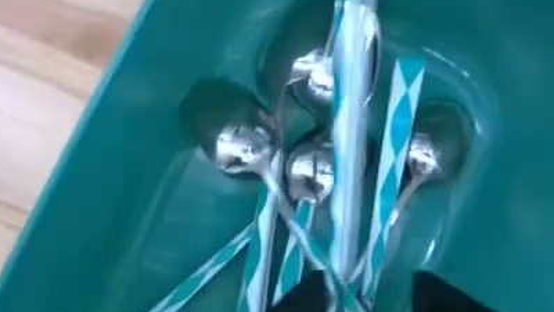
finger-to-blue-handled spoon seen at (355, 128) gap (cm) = 12.3
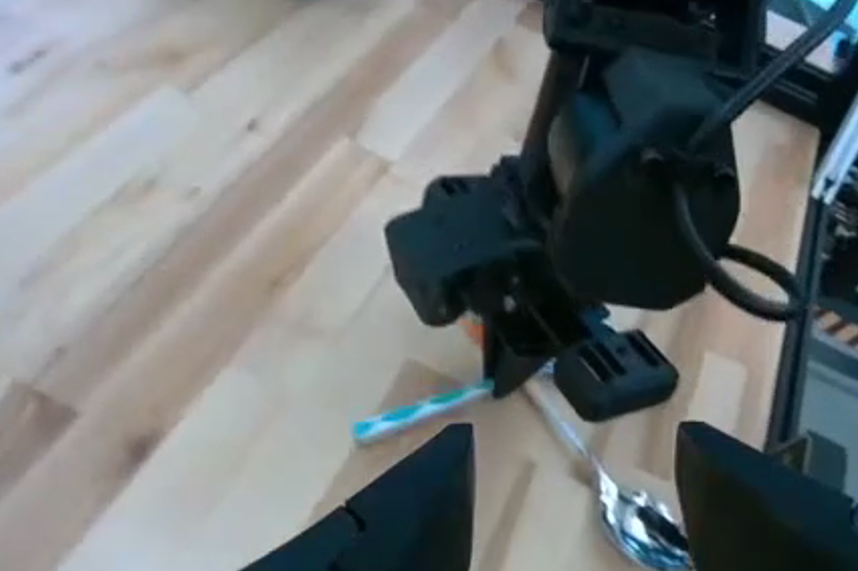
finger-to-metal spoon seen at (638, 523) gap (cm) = 28.2
